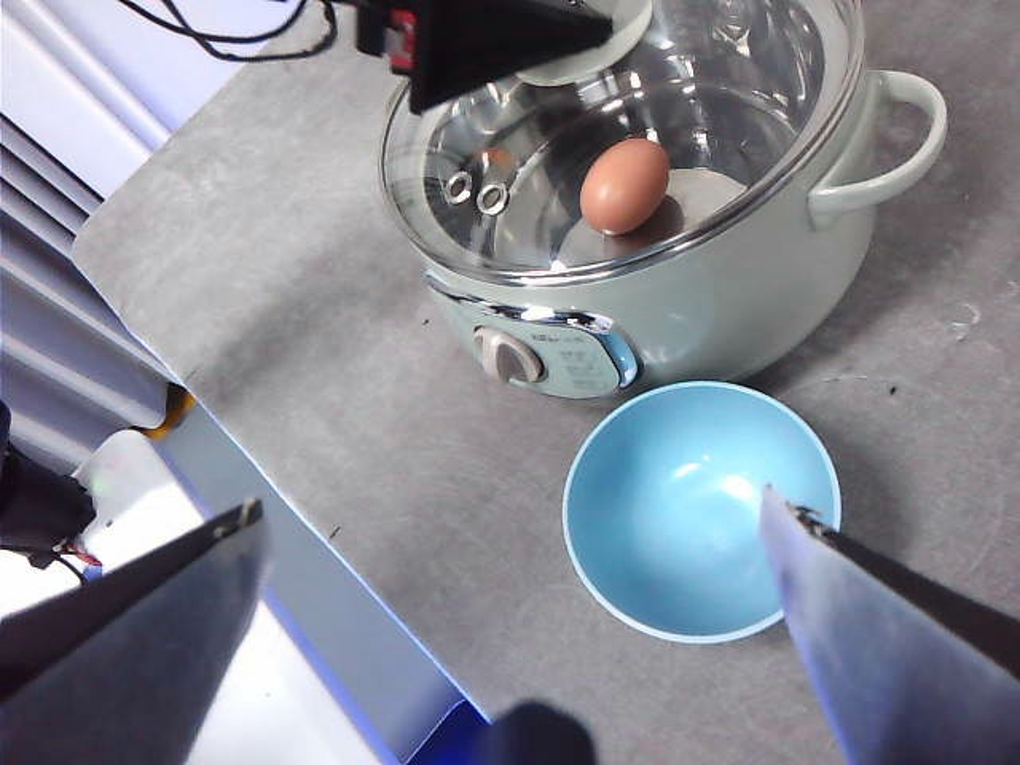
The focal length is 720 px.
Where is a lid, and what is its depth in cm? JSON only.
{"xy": [738, 83], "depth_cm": 39.7}
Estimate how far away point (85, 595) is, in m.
0.09
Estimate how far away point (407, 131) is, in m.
0.40
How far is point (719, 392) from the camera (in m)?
0.34
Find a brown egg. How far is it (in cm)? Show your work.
Pixel: (628, 176)
Edges: (588, 223), (662, 149)
Span in pixels = √((662 - 588)² + (223 - 149)²) = 105 px
Physical span ≈ 5.6 cm
Depth = focal length · physical span / span in pixels = 720 · 5.6 / 105 = 38.4 cm
